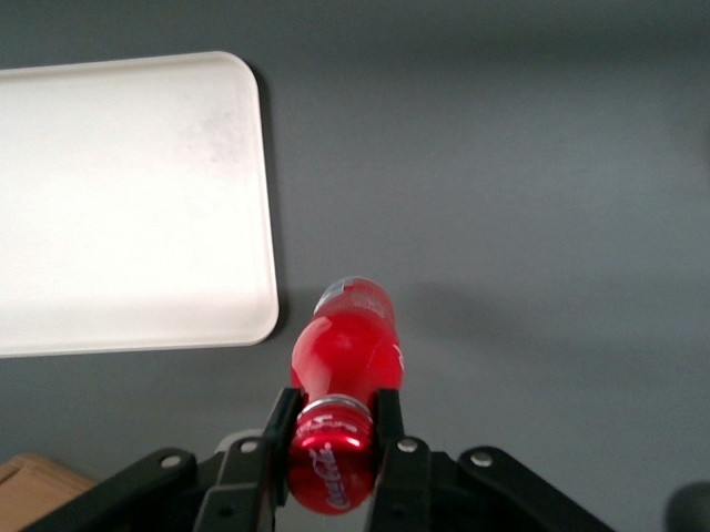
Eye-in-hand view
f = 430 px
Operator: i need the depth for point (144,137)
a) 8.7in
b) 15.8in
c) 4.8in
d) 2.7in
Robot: b
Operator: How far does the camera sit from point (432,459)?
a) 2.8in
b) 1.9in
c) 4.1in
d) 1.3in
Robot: c
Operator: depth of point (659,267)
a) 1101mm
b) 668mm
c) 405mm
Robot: c
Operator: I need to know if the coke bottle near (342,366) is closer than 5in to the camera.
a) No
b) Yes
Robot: a
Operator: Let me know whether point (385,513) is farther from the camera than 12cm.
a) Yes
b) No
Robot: b
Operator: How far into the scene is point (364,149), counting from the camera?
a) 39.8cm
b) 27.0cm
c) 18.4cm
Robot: a
